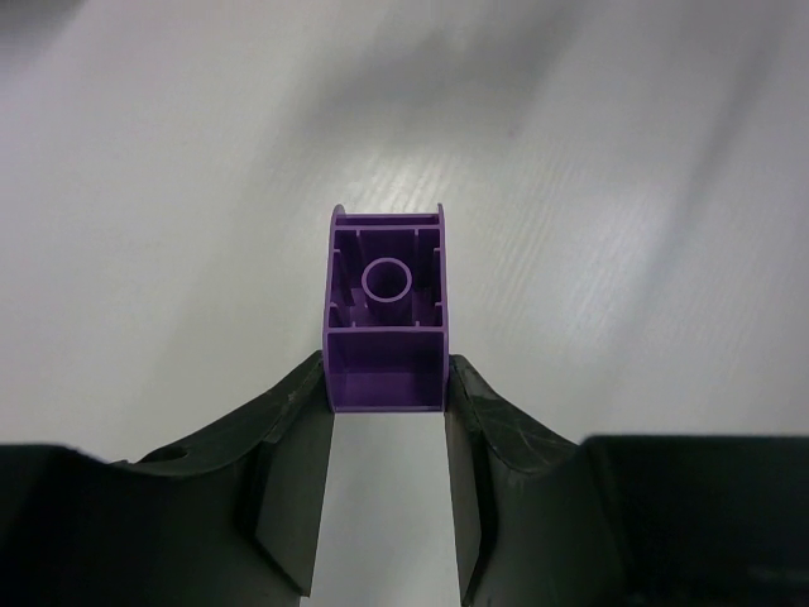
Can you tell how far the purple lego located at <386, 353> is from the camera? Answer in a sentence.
The camera is 13.4 centimetres from the purple lego located at <386, 353>.
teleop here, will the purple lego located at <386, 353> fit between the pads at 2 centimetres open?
no
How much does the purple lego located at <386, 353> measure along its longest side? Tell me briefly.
Around 5.8 centimetres long.
